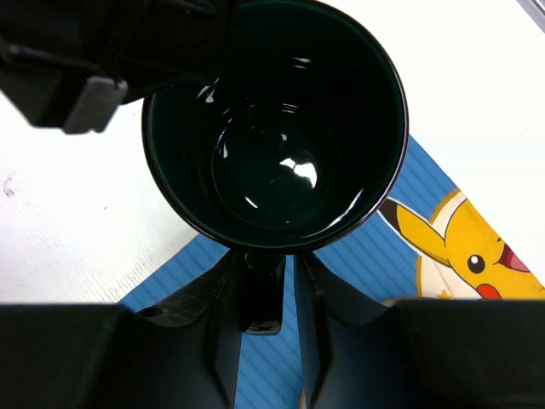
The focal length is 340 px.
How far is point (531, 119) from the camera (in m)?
0.367
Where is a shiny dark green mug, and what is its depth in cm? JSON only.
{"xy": [275, 157], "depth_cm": 16.6}
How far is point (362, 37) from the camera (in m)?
0.112
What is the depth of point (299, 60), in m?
0.135
